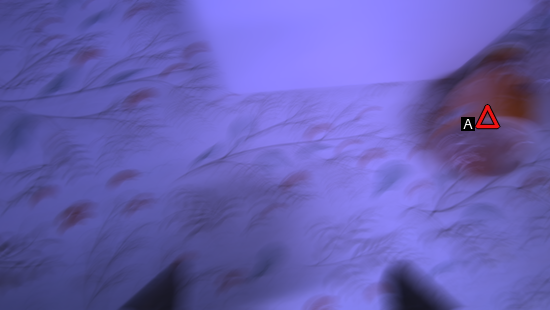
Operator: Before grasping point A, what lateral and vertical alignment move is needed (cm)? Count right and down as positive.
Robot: +15.3, -4.4
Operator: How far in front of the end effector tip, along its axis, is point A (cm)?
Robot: 8.7
